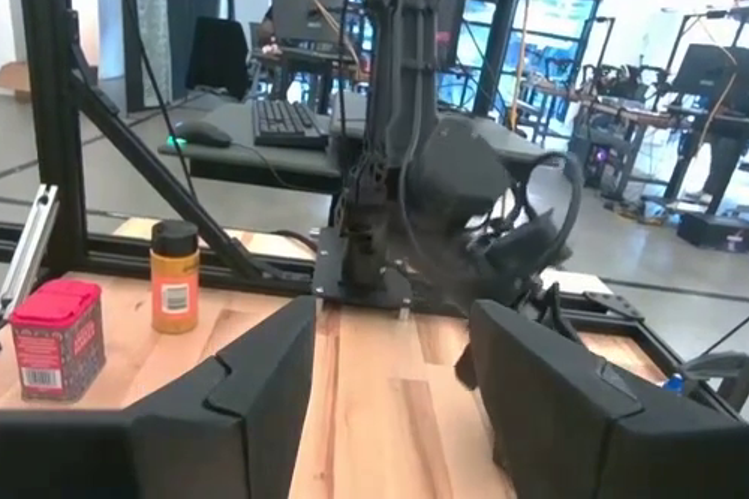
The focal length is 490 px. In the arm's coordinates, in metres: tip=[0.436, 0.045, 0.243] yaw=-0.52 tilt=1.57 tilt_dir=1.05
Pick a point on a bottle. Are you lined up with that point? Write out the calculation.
Bottle: pixel (173, 231)
Where the gripper would land, going straight down: below the image
Error right in the image: about -0.177 m
Error up in the image: about 0.353 m
Image right, in the arm's axes = (cos(yaw), sin(yaw)) = (cos(-0.52), sin(-0.52)) = (0.868, -0.497)
Image up, in the arm's axes = (-sin(yaw), cos(yaw)) = (0.497, 0.868)
Move = error right * image right + error up * image up = -0.177 * (0.868, -0.497) + 0.353 * (0.497, 0.868) = (0.022, 0.394) m
Goal = tip + move = (0.436, 0.045) + (0.022, 0.394) = (0.458, 0.439) m
Distance to move = sqrt(0.022^2 + 0.394^2) = 0.395 m
Lined up (within 0.02 m)? 0.395 >= 0.02, so no
